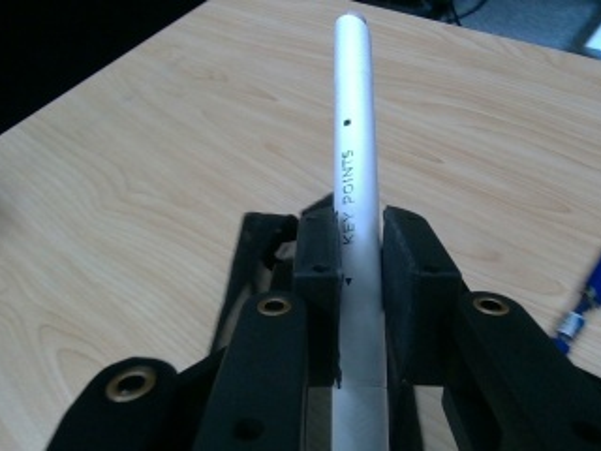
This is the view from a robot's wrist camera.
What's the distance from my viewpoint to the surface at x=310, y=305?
3.0 in
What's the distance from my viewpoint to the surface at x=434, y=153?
13.1 in
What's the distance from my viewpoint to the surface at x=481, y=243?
10.9 in
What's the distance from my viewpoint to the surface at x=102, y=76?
19.2 in
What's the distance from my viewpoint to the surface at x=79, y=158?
15.9 in
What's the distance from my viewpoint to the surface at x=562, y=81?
14.1 in
